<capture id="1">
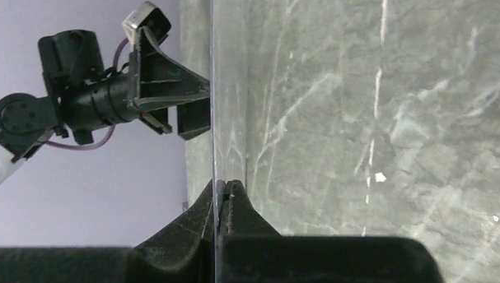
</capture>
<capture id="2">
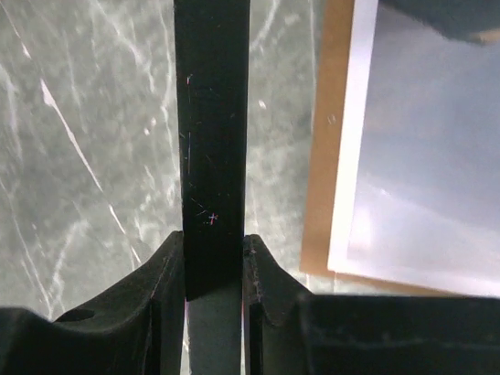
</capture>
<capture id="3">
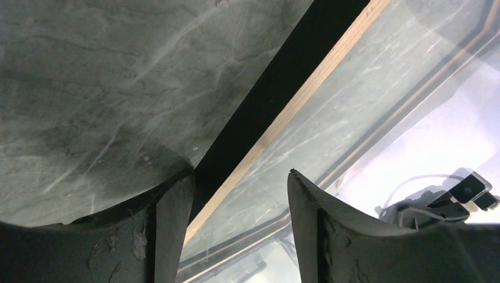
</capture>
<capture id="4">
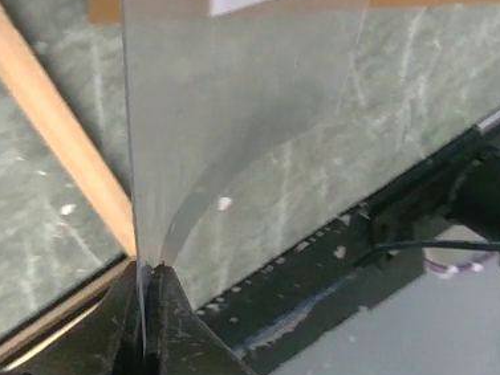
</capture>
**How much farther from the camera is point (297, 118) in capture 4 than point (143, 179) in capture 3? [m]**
0.252 metres

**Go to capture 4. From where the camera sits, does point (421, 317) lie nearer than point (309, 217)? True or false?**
False

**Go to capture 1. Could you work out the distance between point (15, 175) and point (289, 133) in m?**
~0.535 metres

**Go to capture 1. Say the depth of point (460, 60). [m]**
~0.158 metres

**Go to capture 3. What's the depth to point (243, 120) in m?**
~0.131 metres

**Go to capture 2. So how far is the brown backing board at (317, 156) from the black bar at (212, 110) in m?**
~0.158 metres

